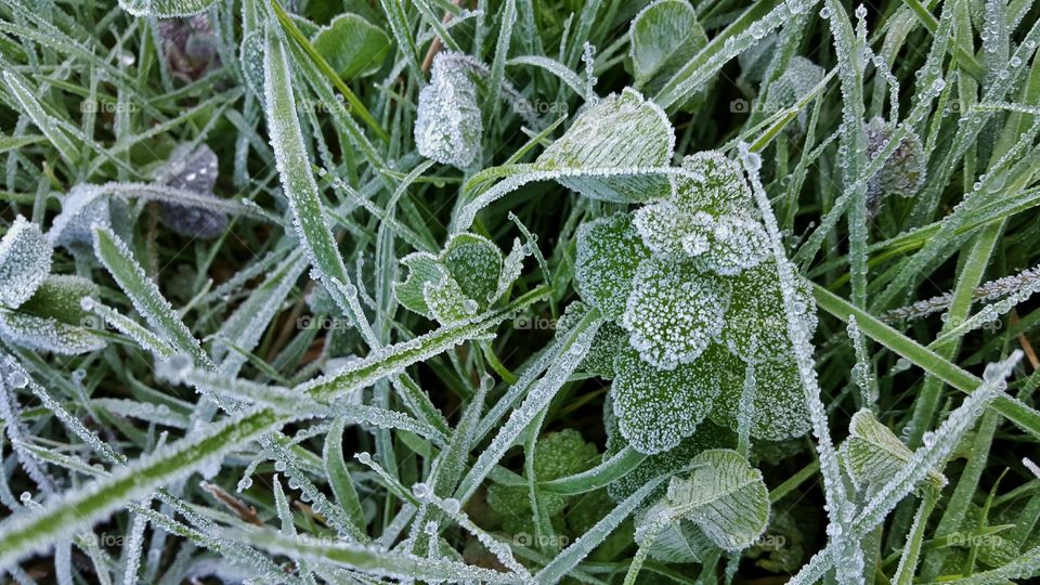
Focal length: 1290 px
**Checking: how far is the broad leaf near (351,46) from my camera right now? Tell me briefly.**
The camera is separated from the broad leaf near (351,46) by 0.255 m.

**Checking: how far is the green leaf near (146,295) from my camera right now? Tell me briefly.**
The camera is separated from the green leaf near (146,295) by 0.208 m.

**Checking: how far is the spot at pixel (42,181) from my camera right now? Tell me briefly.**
The camera is separated from the spot at pixel (42,181) by 0.276 m.

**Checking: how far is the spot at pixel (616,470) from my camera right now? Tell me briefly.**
The camera is separated from the spot at pixel (616,470) by 0.230 m.

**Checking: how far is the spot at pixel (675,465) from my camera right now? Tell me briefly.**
The camera is separated from the spot at pixel (675,465) by 0.231 m.

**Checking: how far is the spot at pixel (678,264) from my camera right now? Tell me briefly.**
The camera is separated from the spot at pixel (678,264) by 0.216 m.

